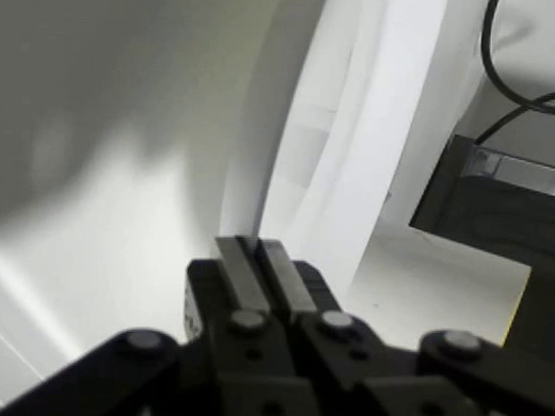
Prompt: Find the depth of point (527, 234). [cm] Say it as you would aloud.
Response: Seventy centimetres

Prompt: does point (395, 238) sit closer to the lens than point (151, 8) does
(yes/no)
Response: No

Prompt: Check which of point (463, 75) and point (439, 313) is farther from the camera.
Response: Point (463, 75)

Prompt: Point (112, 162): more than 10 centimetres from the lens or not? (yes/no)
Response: Yes

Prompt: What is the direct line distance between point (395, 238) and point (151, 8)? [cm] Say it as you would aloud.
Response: Twenty-five centimetres

